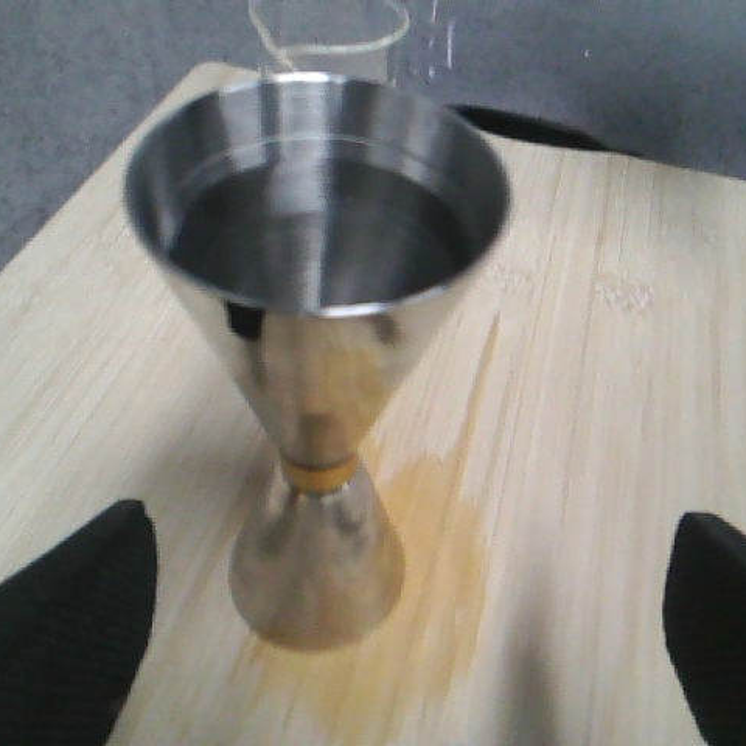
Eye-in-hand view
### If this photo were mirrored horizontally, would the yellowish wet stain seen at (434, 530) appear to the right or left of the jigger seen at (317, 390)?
left

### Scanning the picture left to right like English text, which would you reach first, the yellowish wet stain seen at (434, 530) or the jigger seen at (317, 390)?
the jigger

